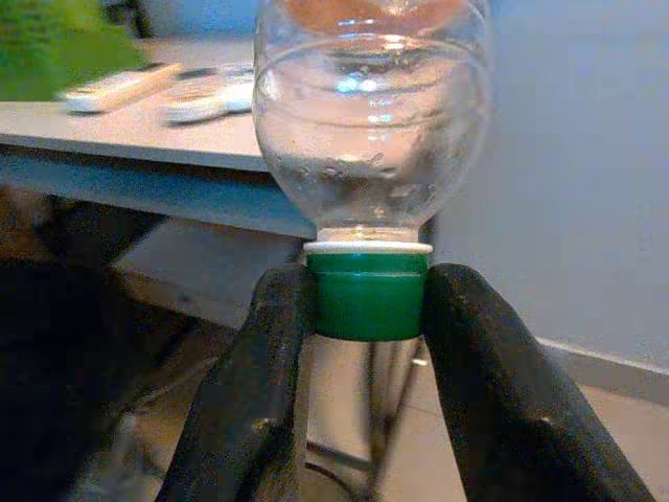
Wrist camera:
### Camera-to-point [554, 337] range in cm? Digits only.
84.1

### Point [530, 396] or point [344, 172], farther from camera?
point [344, 172]

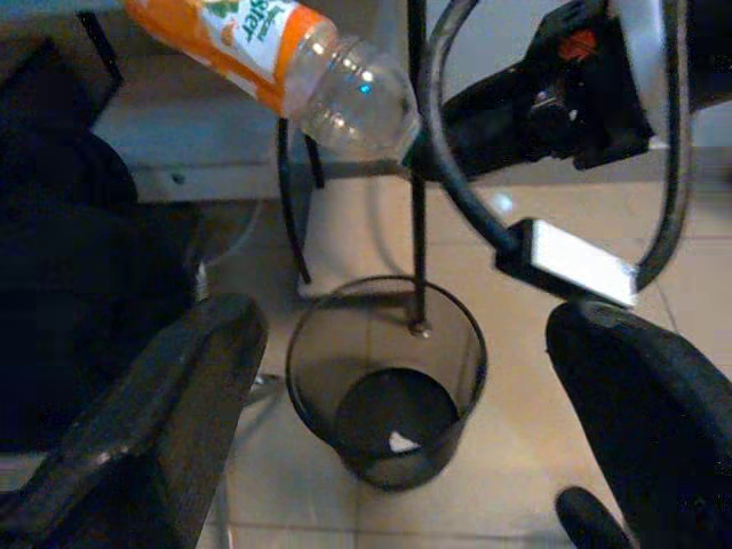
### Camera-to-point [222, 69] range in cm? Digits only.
23.3

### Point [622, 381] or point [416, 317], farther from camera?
point [416, 317]

